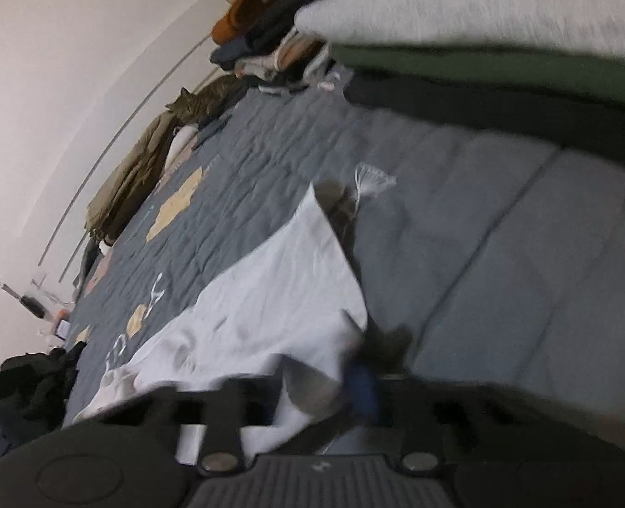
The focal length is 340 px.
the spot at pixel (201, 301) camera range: 31.7 cm
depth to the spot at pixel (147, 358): 33.4 cm
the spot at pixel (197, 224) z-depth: 50.7 cm
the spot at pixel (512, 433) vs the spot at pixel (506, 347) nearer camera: the spot at pixel (512, 433)
